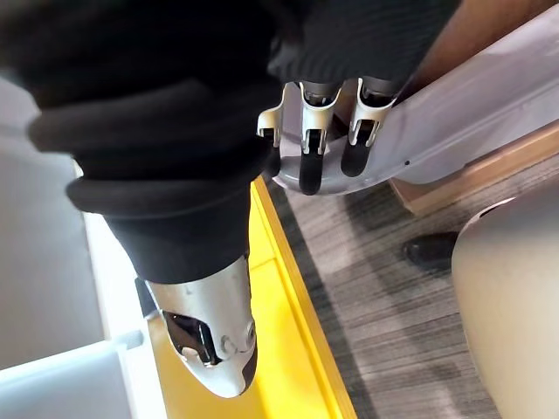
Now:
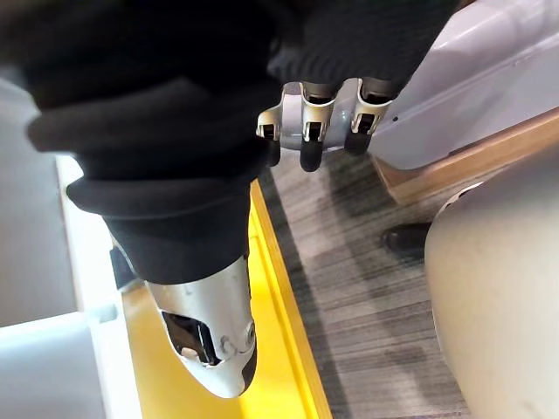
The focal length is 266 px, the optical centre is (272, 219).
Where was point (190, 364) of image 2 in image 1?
on the gripper
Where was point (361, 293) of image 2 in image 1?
[385, 309]
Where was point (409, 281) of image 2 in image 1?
[435, 293]
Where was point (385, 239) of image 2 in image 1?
[406, 251]
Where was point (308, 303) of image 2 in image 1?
[332, 321]
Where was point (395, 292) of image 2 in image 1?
[421, 306]
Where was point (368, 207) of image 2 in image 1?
[384, 220]
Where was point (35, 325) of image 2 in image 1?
[66, 356]
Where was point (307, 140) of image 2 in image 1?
moved
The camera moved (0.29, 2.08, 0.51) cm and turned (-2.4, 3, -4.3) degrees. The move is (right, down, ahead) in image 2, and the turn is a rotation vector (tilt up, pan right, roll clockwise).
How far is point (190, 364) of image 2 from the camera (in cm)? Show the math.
In image 1: it moves with the camera, so can't triangulate
Depth ≈ 7.8 cm
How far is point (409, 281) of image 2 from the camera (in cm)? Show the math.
In image 1: (435, 293)
Lens distortion: small
With the camera's turn undone = (435, 293) rotated by (2.4, -3, 4.3) degrees = (409, 290)
Shift in y = 290 - 281 = 9 px, too small to triangulate
Depth ≈ 54.0 cm
